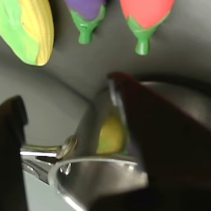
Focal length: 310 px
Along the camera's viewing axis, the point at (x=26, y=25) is 24.1 centimetres out.
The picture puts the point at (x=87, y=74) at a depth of 31.8 centimetres.
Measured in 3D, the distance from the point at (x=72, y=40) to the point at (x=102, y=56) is 3.3 centimetres.
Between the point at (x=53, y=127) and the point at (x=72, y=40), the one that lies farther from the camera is the point at (x=53, y=127).
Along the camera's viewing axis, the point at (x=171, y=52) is 25.9 centimetres out.
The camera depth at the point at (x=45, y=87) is 36.3 centimetres.
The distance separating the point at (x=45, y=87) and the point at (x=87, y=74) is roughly 7.0 centimetres.
